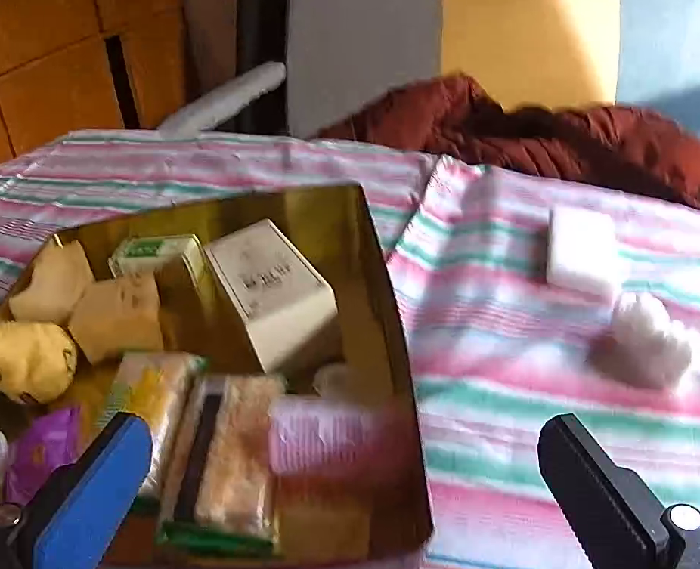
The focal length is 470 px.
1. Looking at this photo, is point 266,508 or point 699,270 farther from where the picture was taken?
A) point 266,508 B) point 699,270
B) point 699,270
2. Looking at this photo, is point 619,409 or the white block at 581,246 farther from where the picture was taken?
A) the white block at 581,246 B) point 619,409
A) the white block at 581,246
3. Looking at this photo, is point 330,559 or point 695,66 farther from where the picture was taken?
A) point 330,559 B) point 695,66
B) point 695,66
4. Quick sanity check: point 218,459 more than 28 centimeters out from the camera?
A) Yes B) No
B) No
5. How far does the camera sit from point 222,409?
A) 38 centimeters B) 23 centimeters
B) 23 centimeters
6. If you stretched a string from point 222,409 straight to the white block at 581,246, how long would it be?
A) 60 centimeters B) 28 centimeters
B) 28 centimeters
